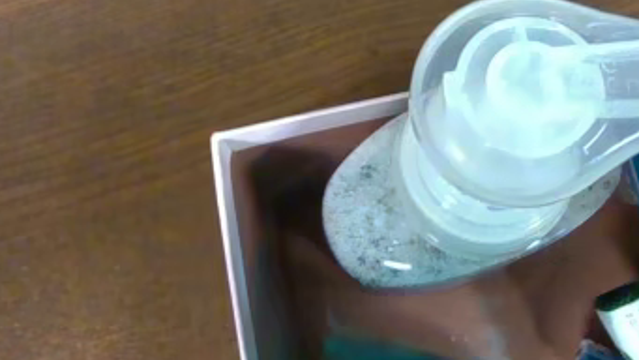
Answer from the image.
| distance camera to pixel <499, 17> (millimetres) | 94 |
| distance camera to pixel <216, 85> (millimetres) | 284 |
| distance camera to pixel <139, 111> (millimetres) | 287 |
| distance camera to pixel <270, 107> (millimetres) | 278 |
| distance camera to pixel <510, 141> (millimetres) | 96 |
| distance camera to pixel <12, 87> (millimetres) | 298 |
